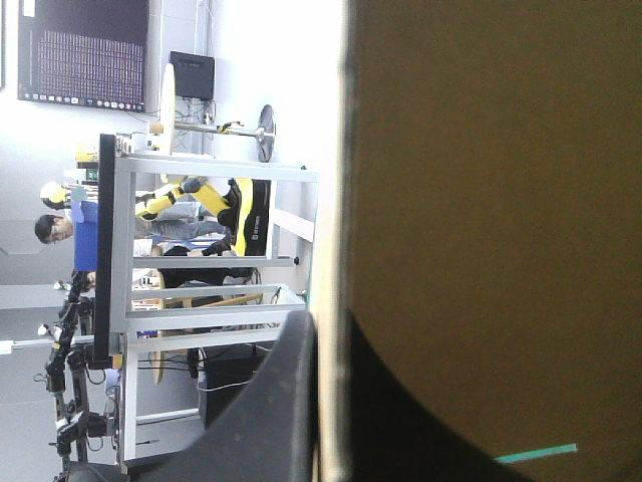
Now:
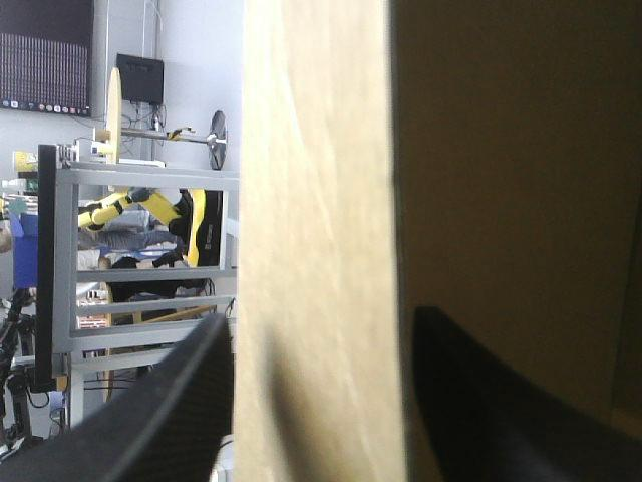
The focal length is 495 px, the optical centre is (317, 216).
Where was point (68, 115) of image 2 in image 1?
[124, 111]
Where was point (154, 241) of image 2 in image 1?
[204, 231]
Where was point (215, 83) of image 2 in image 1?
[263, 78]
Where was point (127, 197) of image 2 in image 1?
[179, 188]
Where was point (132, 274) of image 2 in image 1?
[183, 261]
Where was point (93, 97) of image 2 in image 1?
[148, 94]
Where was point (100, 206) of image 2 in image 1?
[154, 196]
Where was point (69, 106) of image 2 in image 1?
[125, 102]
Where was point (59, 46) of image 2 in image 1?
[117, 45]
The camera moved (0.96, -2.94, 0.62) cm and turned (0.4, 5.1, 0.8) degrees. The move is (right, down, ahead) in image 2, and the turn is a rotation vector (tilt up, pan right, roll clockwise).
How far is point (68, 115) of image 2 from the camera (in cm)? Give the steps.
Same point in image 1: (124, 111)
Lens distortion: small
With the camera's turn undone = (124, 111) rotated by (-0.4, -5.1, -0.8) degrees = (70, 114)
Disparity in x = 70 − 68 = 2 px, too small to triangulate
Depth ≈ 525.5 cm
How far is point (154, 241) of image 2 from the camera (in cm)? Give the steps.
Same point in image 1: (204, 231)
Lens distortion: small
With the camera's turn undone = (204, 231) rotated by (-0.4, -5.1, -0.8) degrees = (157, 237)
Disparity in y = 237 − 241 = -4 px, too small to triangulate
Depth ≈ 455.8 cm
